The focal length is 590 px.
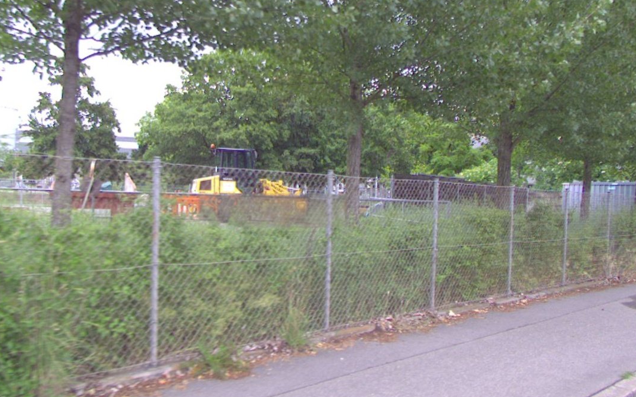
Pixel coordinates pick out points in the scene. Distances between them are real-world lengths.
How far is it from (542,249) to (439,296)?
146 inches

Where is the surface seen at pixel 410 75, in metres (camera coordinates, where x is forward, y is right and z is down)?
(9.09, 1.32, -1.75)

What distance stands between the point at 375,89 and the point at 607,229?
596 centimetres

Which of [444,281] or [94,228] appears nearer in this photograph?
[94,228]

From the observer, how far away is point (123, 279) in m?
4.36

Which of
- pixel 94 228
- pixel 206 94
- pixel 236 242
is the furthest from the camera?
pixel 206 94

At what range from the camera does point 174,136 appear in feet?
136

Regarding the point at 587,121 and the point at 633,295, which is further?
the point at 587,121

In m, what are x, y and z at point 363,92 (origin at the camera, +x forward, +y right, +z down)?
(9.78, 0.70, -1.65)

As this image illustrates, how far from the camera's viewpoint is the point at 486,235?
8.53m

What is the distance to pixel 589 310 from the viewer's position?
8412 mm

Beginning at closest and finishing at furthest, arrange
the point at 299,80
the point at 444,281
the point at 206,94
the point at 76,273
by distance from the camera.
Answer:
the point at 76,273 < the point at 444,281 < the point at 299,80 < the point at 206,94

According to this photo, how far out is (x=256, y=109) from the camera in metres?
44.9

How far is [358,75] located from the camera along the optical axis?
26.2ft

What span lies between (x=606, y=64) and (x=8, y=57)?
31.9ft

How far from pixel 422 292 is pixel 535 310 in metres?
1.72

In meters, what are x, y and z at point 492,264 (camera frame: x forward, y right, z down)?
(8.65, 2.36, 0.89)

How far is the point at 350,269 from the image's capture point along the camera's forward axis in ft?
20.9

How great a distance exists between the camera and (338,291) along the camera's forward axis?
23.6ft

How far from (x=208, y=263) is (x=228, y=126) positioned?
38.2m

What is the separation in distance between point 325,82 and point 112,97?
47.1 metres

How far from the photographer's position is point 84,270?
425cm

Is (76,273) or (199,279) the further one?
(199,279)
